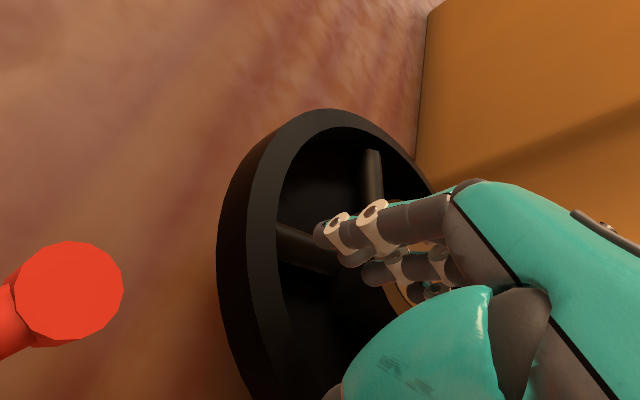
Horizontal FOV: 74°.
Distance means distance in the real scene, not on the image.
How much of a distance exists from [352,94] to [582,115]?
19.7cm

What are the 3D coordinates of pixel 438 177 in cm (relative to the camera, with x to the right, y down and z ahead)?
(11.6, -2.2, 41.3)

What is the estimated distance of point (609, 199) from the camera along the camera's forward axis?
36.0 centimetres

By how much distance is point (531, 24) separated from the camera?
45.1cm

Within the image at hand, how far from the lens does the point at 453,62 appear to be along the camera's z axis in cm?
52.1

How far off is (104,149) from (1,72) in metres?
0.052

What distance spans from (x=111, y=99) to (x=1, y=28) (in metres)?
0.054

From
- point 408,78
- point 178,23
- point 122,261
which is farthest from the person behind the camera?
point 408,78

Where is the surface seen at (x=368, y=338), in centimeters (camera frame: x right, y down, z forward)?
(2.4, 6.7, 20.5)

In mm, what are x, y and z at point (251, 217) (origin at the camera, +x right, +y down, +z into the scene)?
(-26, 7, 161)

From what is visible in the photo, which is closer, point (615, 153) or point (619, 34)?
point (615, 153)

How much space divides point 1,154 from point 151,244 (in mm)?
74

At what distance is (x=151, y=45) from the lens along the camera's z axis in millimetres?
256

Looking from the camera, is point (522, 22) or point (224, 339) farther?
point (522, 22)

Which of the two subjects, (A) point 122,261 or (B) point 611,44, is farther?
(B) point 611,44

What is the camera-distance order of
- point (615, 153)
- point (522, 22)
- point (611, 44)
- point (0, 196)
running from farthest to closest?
point (522, 22) → point (611, 44) → point (615, 153) → point (0, 196)

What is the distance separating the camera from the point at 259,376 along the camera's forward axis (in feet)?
0.500

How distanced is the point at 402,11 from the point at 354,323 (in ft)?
1.711

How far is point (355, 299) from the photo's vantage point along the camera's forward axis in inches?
7.61

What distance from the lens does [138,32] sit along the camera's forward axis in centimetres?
25.2

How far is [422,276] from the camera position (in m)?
0.128

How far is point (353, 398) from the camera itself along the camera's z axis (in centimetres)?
6.1

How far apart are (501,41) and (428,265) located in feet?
1.427
